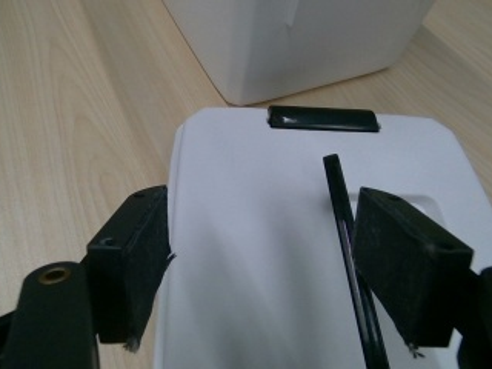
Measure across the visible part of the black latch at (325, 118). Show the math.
True size ≈ 6.7 cm
Edges: (267, 116), (377, 121)
Apparent size = √((377 - 267)² + (121 - 116)²) = 110 px
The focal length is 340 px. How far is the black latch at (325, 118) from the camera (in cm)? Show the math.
Distance from the camera = focal length × true size / apparent size = 340 × 6.7 / 110 = 20.7 cm
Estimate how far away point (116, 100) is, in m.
0.24
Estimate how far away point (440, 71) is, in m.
0.29
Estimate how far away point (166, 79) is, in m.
0.25
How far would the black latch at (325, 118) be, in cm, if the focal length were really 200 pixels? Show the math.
Distance from the camera = focal length × true size / apparent size = 200 × 6.7 / 110 = 12.2 cm
